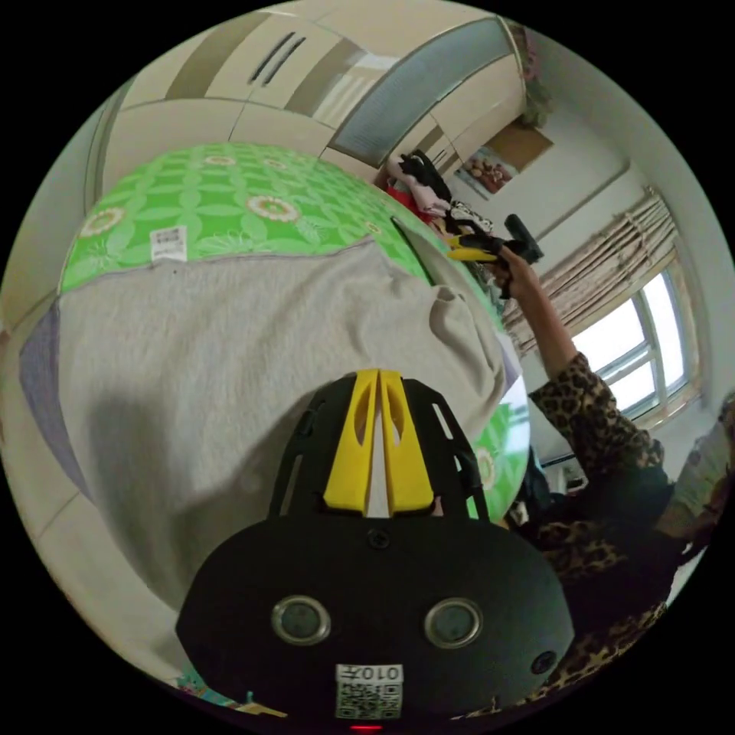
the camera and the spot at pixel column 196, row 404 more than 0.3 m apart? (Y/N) N
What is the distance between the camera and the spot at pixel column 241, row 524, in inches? around 4.2 in
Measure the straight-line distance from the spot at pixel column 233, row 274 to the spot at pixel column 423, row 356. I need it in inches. around 10.3 in
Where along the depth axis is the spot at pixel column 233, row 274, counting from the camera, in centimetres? around 17.4 cm
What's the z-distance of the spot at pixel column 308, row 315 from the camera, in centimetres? around 20.9 cm
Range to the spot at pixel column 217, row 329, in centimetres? around 14.6 cm
